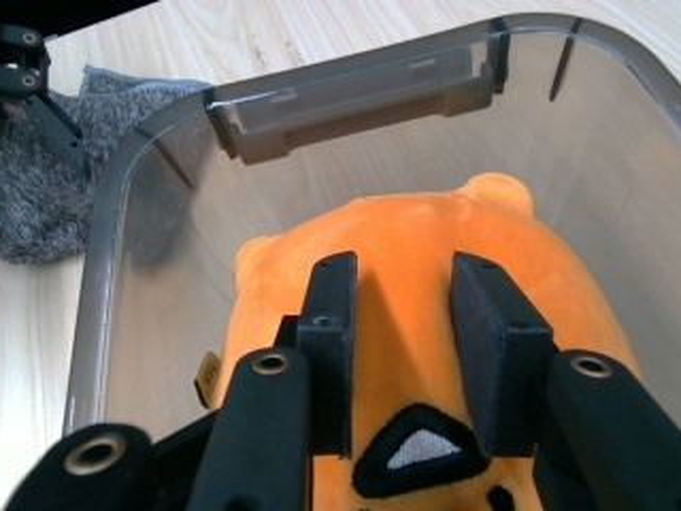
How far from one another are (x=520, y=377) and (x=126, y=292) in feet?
0.324

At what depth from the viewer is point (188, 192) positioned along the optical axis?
157 mm

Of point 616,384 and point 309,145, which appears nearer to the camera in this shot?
point 616,384

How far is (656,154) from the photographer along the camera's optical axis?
0.410 feet

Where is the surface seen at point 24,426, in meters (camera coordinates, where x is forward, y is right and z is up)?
(0.243, -0.163, -0.089)

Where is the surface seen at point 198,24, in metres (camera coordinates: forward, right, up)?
(0.385, -0.117, 0.191)

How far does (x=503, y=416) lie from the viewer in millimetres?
73

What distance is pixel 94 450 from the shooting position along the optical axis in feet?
0.192

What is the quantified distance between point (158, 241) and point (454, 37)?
0.113 meters

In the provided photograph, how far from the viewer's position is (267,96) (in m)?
0.149

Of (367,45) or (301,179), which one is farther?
(367,45)

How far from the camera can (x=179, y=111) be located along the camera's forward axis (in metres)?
0.147

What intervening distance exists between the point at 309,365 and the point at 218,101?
0.107 meters

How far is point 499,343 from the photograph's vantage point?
0.071 metres

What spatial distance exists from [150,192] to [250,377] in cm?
9.6

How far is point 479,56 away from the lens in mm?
147

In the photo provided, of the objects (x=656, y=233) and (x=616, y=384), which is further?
(x=656, y=233)
